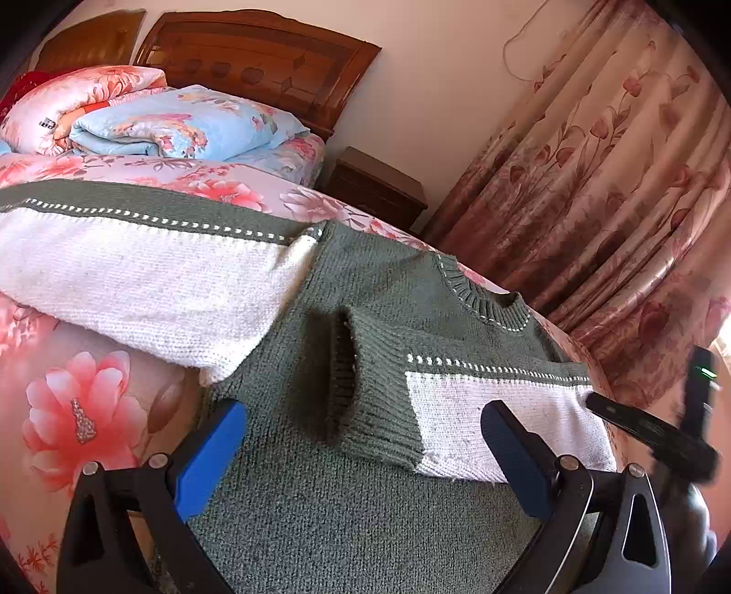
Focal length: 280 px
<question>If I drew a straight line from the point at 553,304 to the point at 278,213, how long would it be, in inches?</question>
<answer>I get 26.1 in.</answer>
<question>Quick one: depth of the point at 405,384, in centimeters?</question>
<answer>15.6 cm.</answer>
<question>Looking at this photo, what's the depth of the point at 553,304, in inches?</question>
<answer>Roughly 23.2 in from the viewpoint.</answer>
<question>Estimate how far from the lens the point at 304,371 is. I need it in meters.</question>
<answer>The depth is 0.135 m.</answer>
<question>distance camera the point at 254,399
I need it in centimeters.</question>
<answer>I'd say 11.5 cm.</answer>
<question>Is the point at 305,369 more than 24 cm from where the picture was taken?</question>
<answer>No</answer>
